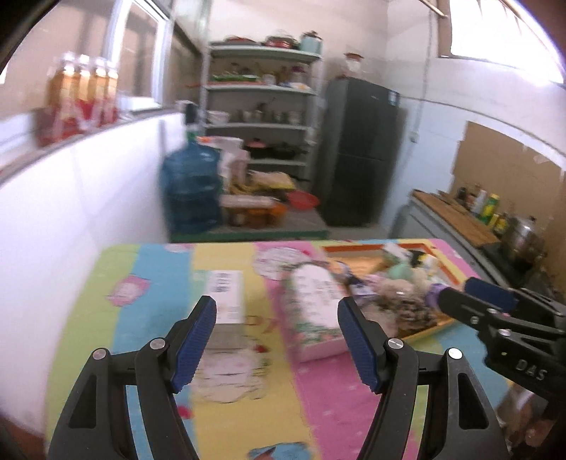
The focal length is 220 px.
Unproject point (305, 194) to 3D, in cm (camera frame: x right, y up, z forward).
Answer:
(16.5, 30.1, 135.5)

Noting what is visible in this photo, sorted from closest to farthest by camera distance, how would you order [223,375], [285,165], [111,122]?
1. [223,375]
2. [111,122]
3. [285,165]

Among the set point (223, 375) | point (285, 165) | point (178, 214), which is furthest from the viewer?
point (285, 165)

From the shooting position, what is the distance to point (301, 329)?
245 millimetres

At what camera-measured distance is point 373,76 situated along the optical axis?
1810 mm

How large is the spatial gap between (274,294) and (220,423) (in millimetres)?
220

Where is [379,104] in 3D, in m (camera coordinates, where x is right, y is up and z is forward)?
(0.880, 1.212, 1.494)

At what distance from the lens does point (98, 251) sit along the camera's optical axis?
14.97 inches

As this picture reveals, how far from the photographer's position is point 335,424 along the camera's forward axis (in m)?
0.184

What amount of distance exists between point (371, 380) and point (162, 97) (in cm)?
128.5

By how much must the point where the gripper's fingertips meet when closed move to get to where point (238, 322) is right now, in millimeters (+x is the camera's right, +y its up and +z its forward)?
(-44, -54, 98)

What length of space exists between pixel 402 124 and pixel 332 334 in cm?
230.8

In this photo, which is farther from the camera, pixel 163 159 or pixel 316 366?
pixel 163 159

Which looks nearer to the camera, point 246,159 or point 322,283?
point 322,283

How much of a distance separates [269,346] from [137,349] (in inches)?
7.52

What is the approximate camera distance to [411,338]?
252mm

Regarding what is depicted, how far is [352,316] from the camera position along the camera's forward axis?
0.097 m

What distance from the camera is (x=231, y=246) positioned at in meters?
0.449

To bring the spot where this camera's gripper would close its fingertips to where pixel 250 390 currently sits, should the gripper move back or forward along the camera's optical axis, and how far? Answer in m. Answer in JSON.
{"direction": "forward", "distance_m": 0.088}

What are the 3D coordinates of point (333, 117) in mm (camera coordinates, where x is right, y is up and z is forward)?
(503, 1163, 1751)

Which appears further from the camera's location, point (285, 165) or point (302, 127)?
point (285, 165)

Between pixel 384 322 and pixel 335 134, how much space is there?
1867mm

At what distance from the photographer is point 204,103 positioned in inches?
58.01

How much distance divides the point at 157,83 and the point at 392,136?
1966 mm

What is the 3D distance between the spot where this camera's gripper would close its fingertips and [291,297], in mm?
163

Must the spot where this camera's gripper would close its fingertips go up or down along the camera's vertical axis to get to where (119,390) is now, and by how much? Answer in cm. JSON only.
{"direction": "down", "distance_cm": 2.7}

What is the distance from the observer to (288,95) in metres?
1.838
